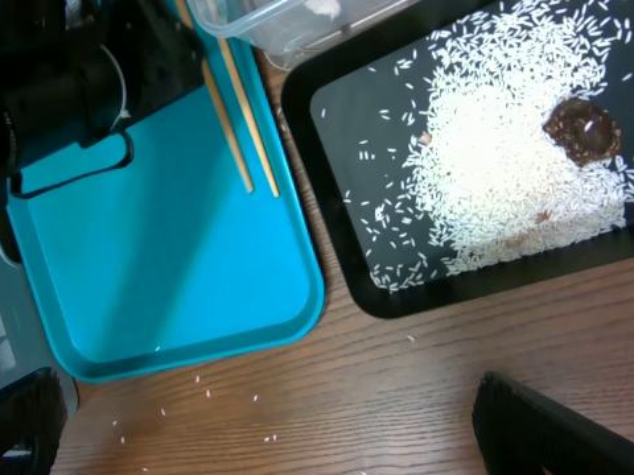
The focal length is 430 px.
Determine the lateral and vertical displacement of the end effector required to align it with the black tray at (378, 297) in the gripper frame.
8 cm right, then 11 cm down

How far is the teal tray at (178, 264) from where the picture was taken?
~39 cm

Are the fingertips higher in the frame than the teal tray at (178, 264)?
no

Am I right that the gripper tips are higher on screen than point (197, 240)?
no

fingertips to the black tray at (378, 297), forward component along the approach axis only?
~21 cm

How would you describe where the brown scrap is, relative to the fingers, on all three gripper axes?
19 cm right, then 2 cm up, then 19 cm forward

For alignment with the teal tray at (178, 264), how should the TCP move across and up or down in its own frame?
8 cm left, then 12 cm down

